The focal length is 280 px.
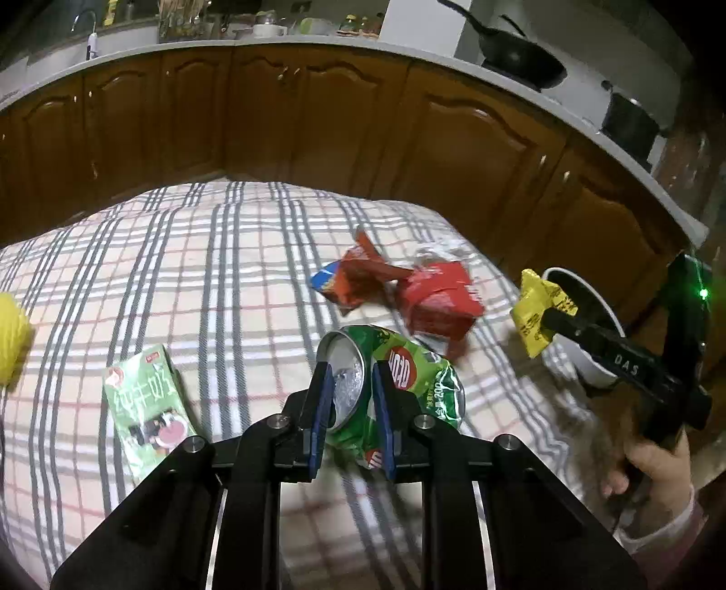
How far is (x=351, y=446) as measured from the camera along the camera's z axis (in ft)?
0.349

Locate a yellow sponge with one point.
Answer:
(12, 336)

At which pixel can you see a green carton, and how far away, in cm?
(145, 409), 11.1 cm

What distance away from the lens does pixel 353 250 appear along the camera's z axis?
222 millimetres

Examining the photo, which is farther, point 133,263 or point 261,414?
point 133,263

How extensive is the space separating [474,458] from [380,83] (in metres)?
0.872

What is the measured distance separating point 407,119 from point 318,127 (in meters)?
0.337

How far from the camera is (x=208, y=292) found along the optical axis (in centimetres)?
21.1

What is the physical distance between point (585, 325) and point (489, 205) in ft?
1.910

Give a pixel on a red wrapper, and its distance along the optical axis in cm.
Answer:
(436, 300), 19.3 cm

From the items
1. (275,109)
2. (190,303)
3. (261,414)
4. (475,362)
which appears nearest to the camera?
(261,414)

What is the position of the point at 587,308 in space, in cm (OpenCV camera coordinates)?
(40.8, 2.0, 34.9)

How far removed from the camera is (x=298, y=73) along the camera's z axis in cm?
75.0

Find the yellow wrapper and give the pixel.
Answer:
(536, 313)

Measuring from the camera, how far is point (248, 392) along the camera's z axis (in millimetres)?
165

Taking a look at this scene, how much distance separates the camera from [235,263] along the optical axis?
23.9cm

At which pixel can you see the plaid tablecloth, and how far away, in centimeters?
[182, 272], 21.7 centimeters

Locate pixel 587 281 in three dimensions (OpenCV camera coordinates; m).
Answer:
(0.638, -0.042, 0.544)

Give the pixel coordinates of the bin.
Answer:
[590, 363]

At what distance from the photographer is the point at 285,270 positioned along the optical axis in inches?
9.74

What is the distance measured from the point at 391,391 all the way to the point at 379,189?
83.6cm

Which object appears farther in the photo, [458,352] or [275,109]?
[275,109]

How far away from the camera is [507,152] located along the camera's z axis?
1.765 feet
